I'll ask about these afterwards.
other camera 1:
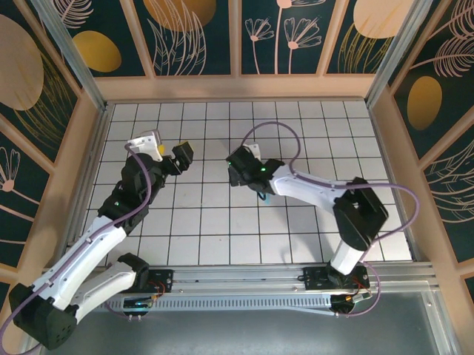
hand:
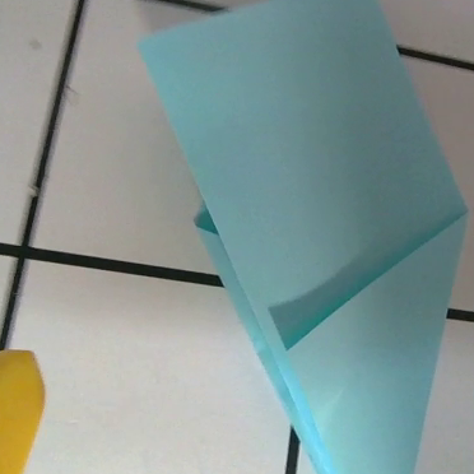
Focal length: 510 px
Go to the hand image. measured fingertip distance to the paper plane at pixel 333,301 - 74 mm
